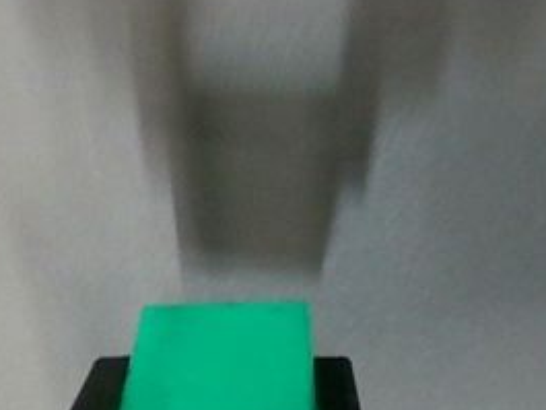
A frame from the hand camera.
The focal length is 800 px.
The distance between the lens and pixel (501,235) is 19 centimetres.
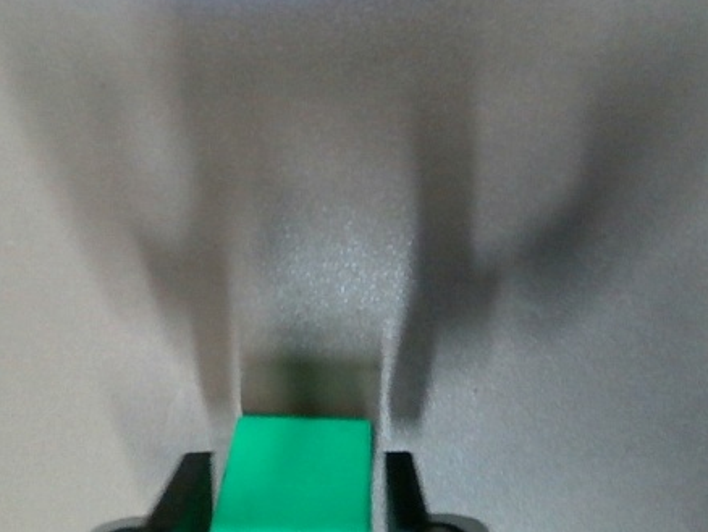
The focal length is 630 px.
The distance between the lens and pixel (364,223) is 14 centimetres.
